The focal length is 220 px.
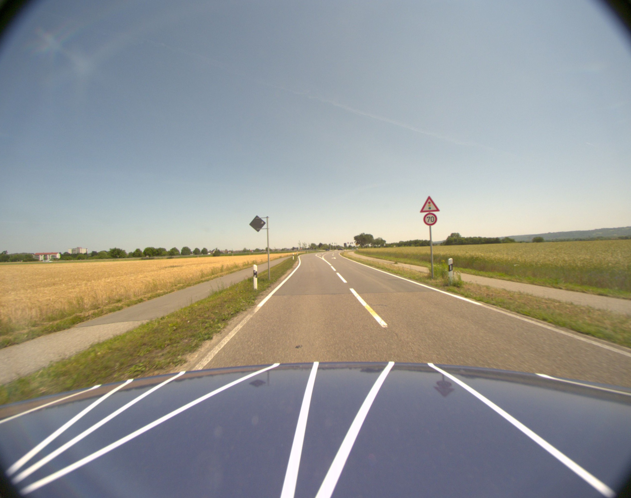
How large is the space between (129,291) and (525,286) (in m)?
19.2

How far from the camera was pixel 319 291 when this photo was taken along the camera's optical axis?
880 centimetres

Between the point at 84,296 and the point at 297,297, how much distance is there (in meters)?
9.17

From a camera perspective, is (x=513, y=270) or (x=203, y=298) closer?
(x=203, y=298)

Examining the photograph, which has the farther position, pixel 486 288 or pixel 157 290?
pixel 157 290

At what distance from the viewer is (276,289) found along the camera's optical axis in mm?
9315

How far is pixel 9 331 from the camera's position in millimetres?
6402

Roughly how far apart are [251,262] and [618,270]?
34874 mm

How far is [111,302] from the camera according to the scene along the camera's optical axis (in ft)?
32.8

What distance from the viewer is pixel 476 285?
34.8 ft

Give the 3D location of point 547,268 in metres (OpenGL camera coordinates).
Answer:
(12.18, -1.04, -11.60)

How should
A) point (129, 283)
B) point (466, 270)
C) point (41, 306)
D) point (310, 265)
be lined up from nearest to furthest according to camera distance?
point (41, 306) < point (129, 283) < point (466, 270) < point (310, 265)

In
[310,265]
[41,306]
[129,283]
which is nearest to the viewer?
[41,306]

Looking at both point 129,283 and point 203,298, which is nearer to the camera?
point 203,298

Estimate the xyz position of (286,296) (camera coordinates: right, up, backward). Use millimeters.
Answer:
(-1023, -1671, -7885)

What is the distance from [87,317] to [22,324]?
4.83 ft

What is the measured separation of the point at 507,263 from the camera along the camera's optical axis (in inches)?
569

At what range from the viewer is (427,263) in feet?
71.4

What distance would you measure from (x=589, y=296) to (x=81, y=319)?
18.4m

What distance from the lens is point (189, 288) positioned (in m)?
14.2

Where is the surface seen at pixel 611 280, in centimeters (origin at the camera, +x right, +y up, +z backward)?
(1225, -129, -915)

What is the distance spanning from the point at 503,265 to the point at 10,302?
2390cm

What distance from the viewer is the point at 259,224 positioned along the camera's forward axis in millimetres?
10894
